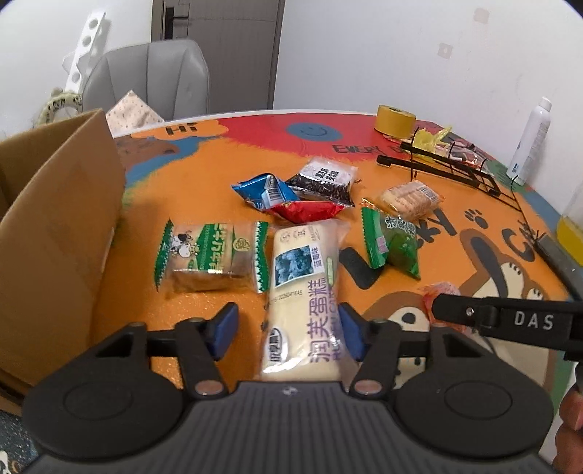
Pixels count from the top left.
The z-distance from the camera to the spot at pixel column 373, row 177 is 334 millimeters.
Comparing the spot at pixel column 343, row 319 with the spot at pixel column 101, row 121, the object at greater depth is the spot at pixel column 101, row 121.
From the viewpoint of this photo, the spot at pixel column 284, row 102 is 1727 millimeters away.
